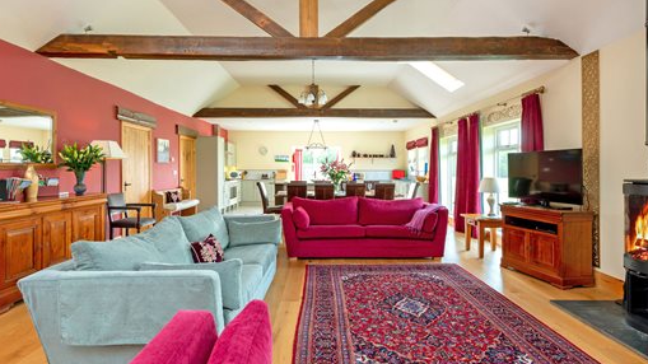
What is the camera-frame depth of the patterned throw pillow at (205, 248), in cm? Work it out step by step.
Edges: (190, 248), (222, 248)
Real size across the view ≈ 27.0 cm
Size in the image = 222 - 190 = 32 px
Focal length ≈ 360 px
Depth = focal length * real size / size in the image = 360 * 27.0 / 32 = 303.8 cm
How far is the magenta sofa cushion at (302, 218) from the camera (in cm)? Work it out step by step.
Edges: (301, 206), (301, 229)
Real size across the view ≈ 31.6 cm
Size in the image = 229 - 206 = 23 px
Depth = focal length * real size / size in the image = 360 * 31.6 / 23 = 494.6 cm
